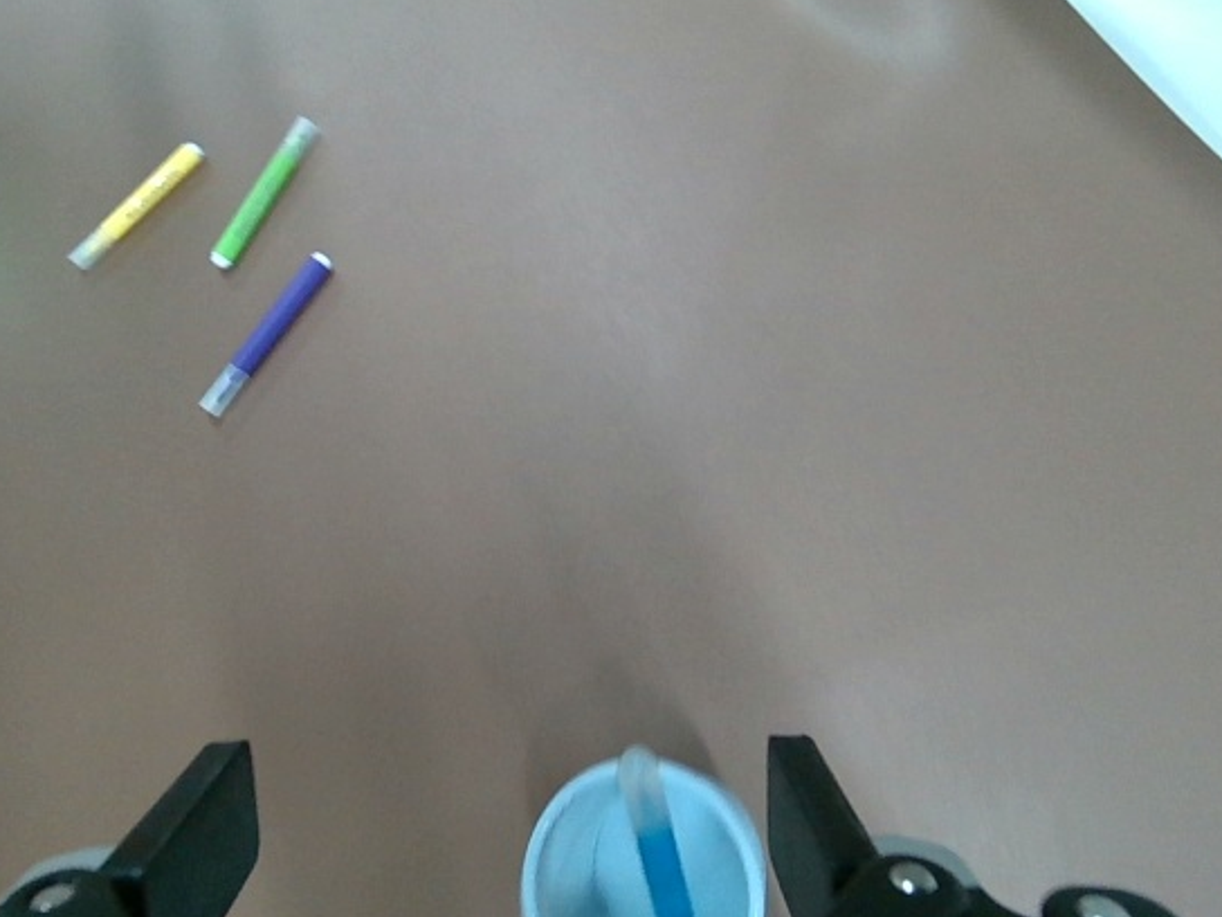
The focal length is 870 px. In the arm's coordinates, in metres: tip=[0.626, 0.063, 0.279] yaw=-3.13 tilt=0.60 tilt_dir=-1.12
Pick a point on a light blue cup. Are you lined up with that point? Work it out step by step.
Light blue cup: pixel (587, 904)
Where the gripper would land if lowered vertically: (678, 784)
Offset right in the picture ≈ -0.055 m
Offset up in the picture ≈ -0.046 m
Picture right, in the arm's axes = (cos(yaw), sin(yaw)) = (cos(-3.13), sin(-3.13)) = (-1.000, -0.012)
Picture up, in the arm's axes = (-sin(yaw), cos(yaw)) = (0.012, -1.000)
Move = offset right × picture right + offset up × picture up = -0.055 × (-1.000, -0.012) + (-0.046) × (0.012, -1.000) = (0.054, 0.047) m
New position = tip + move = (0.626, 0.063) + (0.054, 0.047) = (0.680, 0.110) m
Distance to move = √(0.054² + 0.047²) = 0.072 m
Lined up (within 0.02 m)? 0.072 ≥ 0.02, so no
